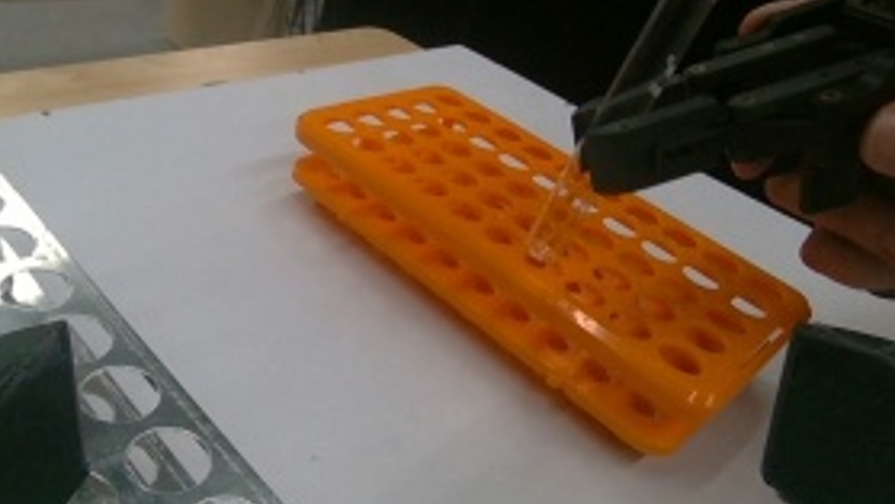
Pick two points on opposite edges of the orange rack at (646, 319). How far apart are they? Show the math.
True size ≈ 24.0 cm
Edges: (326, 110), (742, 387)
Size in the image = √((742 - 326)² + (387 - 110)²) = 500 px
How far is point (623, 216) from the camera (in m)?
0.350
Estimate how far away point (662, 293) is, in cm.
30.1
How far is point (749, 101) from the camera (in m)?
0.212
